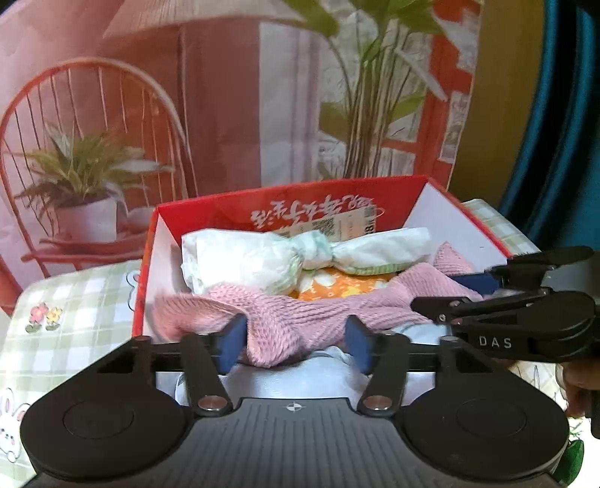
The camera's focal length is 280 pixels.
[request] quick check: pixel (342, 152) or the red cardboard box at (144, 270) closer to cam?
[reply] The red cardboard box at (144, 270).
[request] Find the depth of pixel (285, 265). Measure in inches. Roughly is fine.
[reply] Approximately 9 in.
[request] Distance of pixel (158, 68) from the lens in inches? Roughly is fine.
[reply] Approximately 11 in.
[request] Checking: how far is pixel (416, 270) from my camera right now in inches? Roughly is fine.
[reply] Approximately 9 in.
